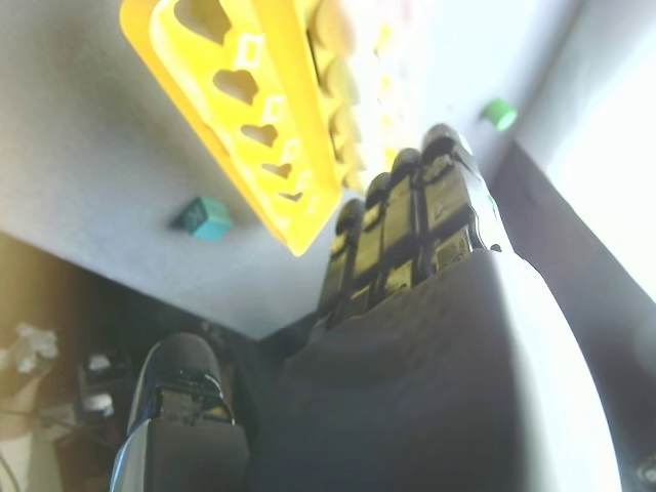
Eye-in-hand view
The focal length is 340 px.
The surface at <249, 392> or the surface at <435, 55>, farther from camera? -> The surface at <249, 392>
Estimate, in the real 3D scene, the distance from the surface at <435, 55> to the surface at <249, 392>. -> 65.0cm
